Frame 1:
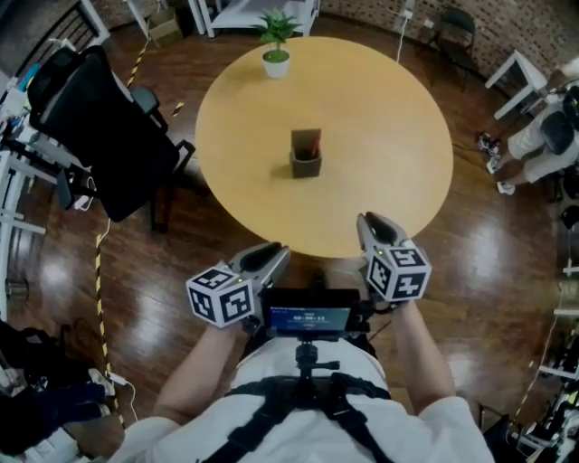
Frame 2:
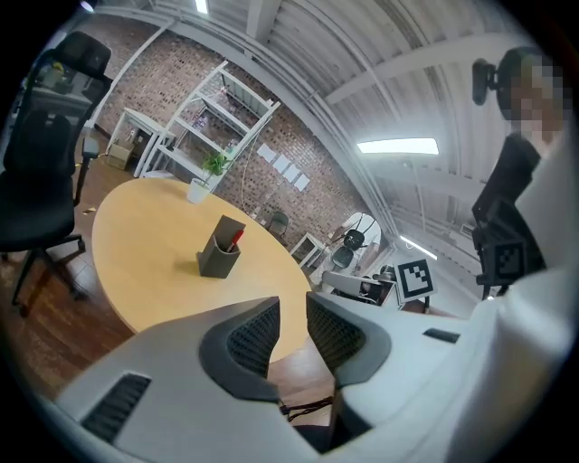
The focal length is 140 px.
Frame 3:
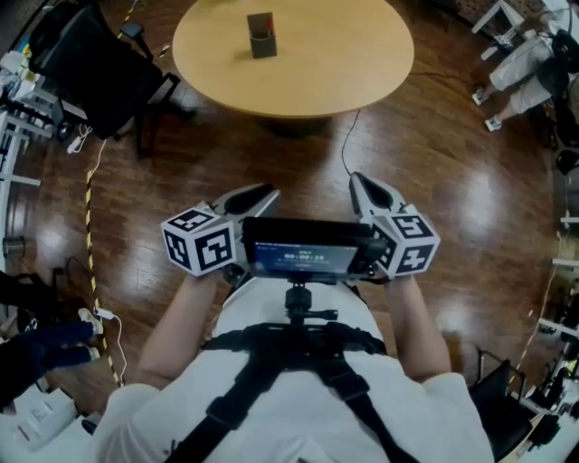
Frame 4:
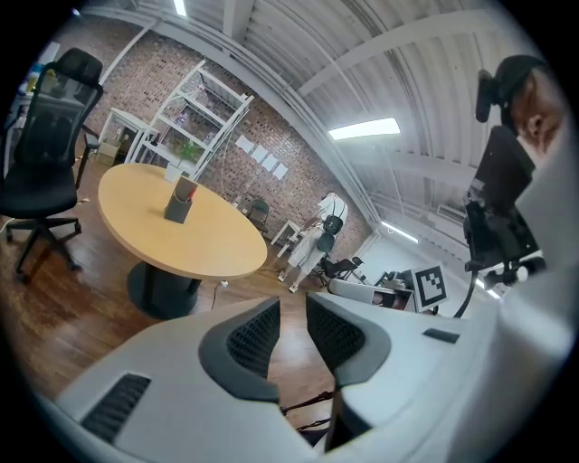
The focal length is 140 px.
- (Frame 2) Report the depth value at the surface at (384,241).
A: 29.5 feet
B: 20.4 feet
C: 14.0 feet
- C
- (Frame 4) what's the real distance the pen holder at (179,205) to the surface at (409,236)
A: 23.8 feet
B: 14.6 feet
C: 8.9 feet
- B
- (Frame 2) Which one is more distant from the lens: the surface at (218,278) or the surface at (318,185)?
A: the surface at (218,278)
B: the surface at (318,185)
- B
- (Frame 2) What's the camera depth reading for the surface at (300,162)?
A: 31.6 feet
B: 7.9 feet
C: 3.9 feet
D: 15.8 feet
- B
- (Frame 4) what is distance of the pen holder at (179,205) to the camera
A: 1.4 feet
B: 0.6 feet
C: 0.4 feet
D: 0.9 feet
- A
